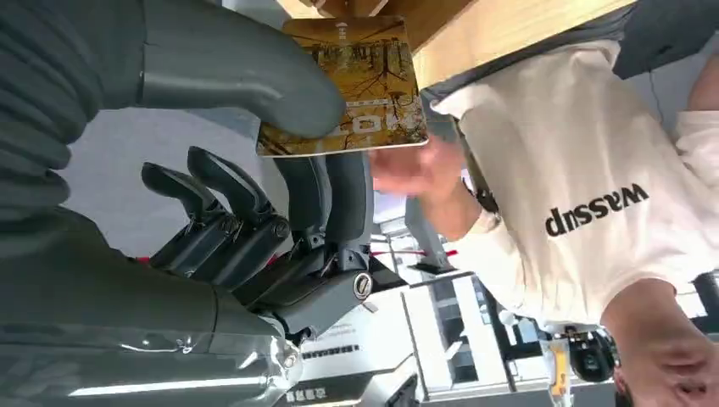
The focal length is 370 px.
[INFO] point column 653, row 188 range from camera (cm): 54.3
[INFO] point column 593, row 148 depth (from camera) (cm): 58.1
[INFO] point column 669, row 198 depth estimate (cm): 53.7
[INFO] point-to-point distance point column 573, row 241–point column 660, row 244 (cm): 11.3
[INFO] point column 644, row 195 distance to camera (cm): 54.5
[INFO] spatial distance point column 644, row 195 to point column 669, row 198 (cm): 3.2
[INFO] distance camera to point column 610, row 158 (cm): 57.1
